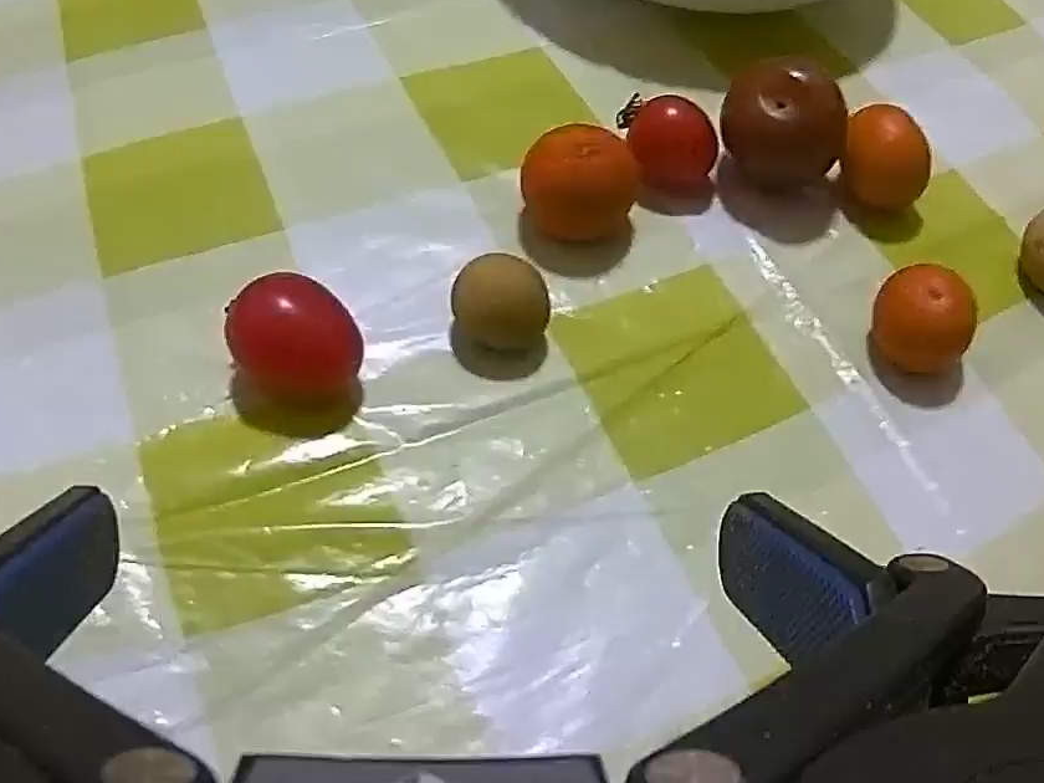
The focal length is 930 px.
Viewed upside down, would the brown round fruit seen at (781, 113) look higher in the photo than the small tan round fruit seen at (497, 292)? Answer: no
After mirroring the image top-to-bottom, which would appear higher, the red tomato seen at (290, 332) or the brown round fruit seen at (781, 113)? Answer: the red tomato
Which way, rightward or leftward in the camera's view, must the brown round fruit seen at (781, 113) be slid to knock into the red tomato seen at (290, 332)? Answer: leftward
To get the red tomato seen at (290, 332) centred in the shot as soon as possible, should the camera turn right or left? Answer: left
Along the image's horizontal, which way should someone push the brown round fruit seen at (781, 113) to move it toward the small tan round fruit seen at (497, 292), right or left? Answer: left
